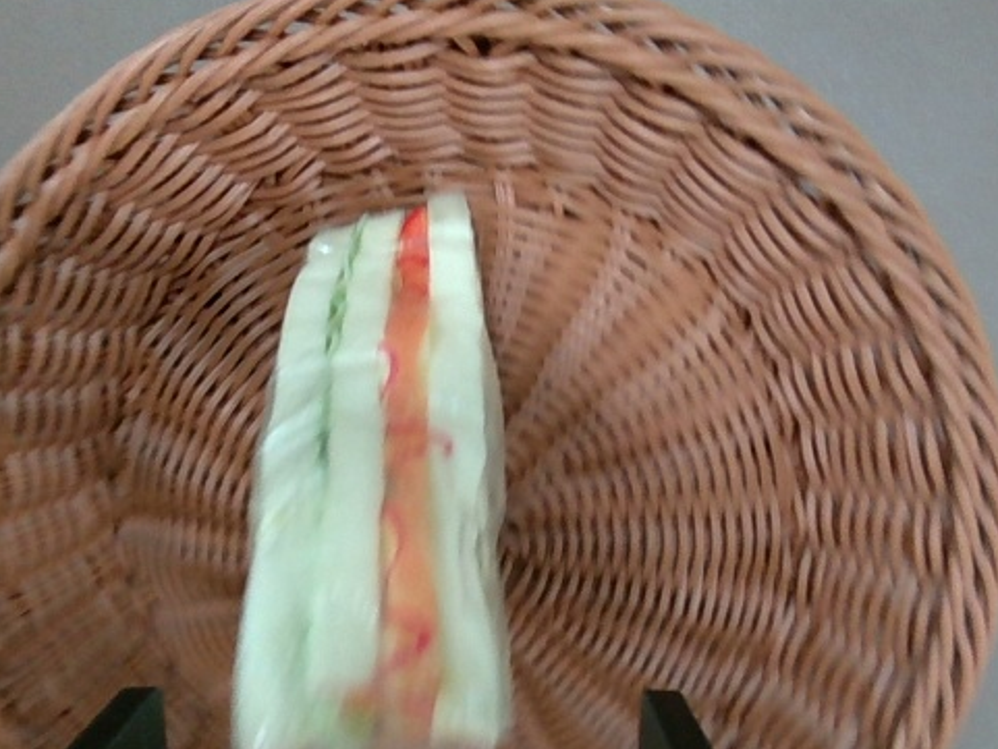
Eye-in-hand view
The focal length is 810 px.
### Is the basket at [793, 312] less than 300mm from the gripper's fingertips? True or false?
true

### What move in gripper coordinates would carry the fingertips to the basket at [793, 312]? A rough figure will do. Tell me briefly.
Go 101mm to the right, 78mm up and 69mm forward.

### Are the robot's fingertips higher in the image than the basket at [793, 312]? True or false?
False.

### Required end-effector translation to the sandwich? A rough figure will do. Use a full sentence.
The end effector reaches the sandwich with its fingertips after moving 5mm to the left, 35mm up and 3mm back.

